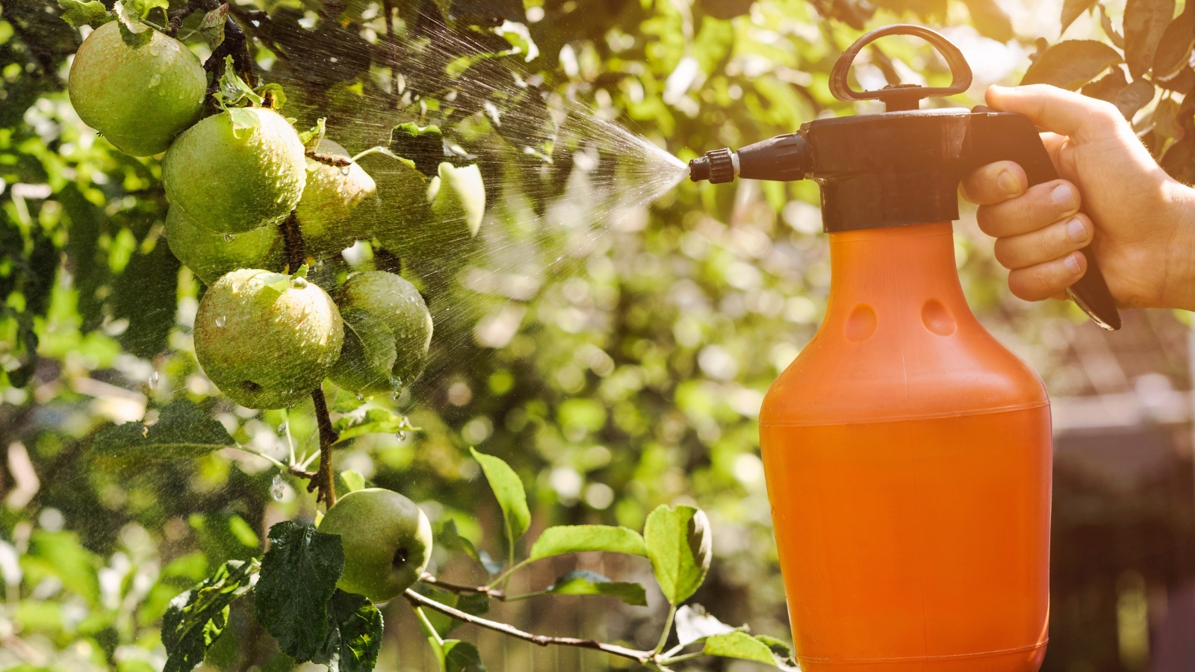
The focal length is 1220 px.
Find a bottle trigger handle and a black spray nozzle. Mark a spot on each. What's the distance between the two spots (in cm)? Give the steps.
Bottle trigger handle: at (1037, 170), depth ~ 59.6 cm
Black spray nozzle: at (756, 161), depth ~ 54.9 cm
Difference in the image plane ~ 14.3 cm
Depth difference = 59.6 - 54.9 = 4.7 cm
Straight-line distance = sqrt(difference in the image plane**2 + depth difference**2) = sqrt(14.3**2 + 4.7**2) = 15.1 cm
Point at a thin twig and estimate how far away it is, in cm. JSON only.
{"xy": [523, 634], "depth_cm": 60.6}
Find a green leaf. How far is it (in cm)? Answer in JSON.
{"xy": [165, 435], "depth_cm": 54.5}
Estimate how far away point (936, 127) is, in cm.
54.5
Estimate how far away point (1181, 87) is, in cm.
66.7
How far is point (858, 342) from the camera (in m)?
0.538
